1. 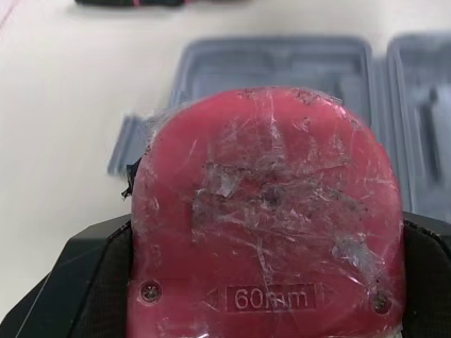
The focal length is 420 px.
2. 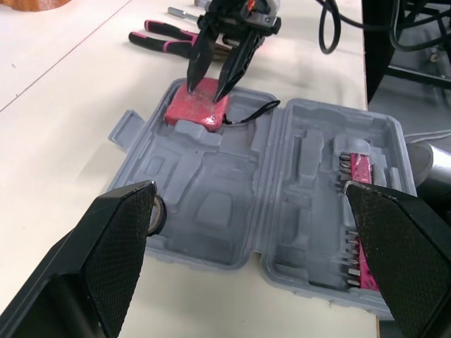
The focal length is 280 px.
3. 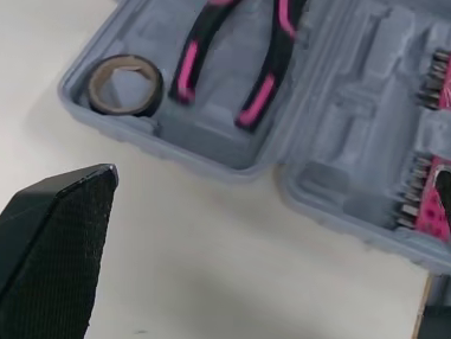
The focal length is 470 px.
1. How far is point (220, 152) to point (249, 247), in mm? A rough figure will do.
Around 53 millimeters.
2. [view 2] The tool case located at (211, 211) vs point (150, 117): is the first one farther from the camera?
Nope.
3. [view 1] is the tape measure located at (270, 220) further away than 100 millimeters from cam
Nope.
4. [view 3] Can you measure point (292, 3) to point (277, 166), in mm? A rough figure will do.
Around 91 millimeters.
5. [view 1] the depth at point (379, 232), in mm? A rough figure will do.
Around 83 millimeters.
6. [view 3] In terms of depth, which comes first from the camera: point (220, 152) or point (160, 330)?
Point (160, 330).
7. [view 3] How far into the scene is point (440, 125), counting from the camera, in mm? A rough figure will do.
Around 256 millimeters.
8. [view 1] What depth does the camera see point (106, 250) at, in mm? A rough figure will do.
Around 77 millimeters.
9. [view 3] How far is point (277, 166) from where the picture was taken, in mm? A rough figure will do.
Around 253 millimeters.
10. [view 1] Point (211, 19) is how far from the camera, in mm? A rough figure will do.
Around 336 millimeters.
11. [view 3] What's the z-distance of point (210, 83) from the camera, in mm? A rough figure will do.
Around 271 millimeters.
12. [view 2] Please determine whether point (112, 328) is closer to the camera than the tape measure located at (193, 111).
Yep.
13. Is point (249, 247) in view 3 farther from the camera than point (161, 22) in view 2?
Nope.
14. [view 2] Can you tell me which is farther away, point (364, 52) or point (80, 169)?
Point (364, 52).
